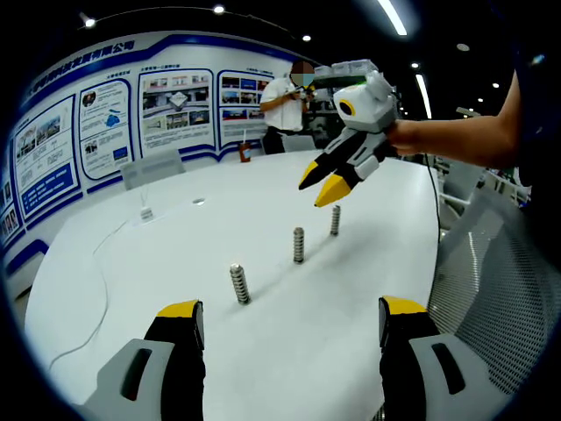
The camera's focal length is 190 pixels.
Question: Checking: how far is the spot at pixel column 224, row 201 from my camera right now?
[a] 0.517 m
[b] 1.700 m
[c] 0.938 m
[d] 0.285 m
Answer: a

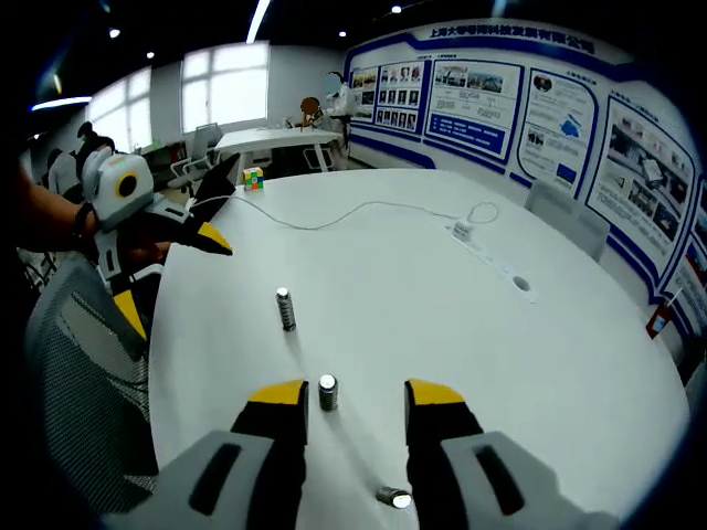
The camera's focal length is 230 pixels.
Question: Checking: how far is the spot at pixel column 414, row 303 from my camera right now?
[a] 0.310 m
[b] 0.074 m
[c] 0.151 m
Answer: a

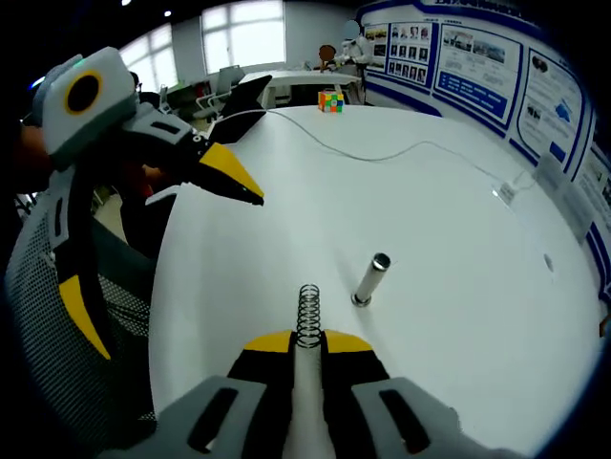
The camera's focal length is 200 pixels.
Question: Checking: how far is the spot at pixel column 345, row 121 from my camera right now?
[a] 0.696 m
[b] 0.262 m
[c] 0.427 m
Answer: c

